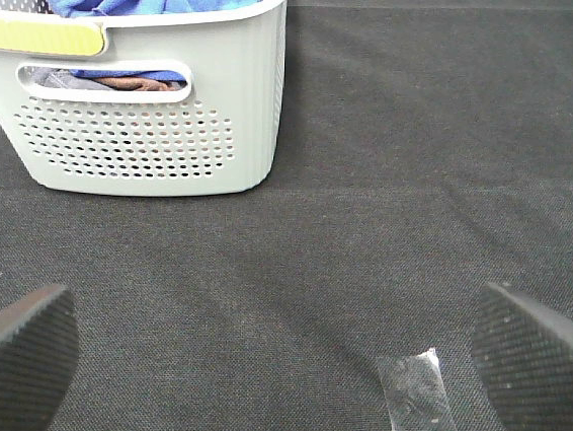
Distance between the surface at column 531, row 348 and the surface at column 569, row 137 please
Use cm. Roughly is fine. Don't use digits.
Fifty centimetres
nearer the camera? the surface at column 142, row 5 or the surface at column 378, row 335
The surface at column 378, row 335
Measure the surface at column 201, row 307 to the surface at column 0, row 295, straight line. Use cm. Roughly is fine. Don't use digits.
Sixteen centimetres
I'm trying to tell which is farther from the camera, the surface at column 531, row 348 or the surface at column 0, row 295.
The surface at column 0, row 295
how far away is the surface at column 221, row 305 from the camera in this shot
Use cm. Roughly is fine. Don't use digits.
Forty centimetres
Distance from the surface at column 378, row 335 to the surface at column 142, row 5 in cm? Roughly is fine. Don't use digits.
Forty-two centimetres
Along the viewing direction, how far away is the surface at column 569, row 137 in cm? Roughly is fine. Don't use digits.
Fifty-three centimetres
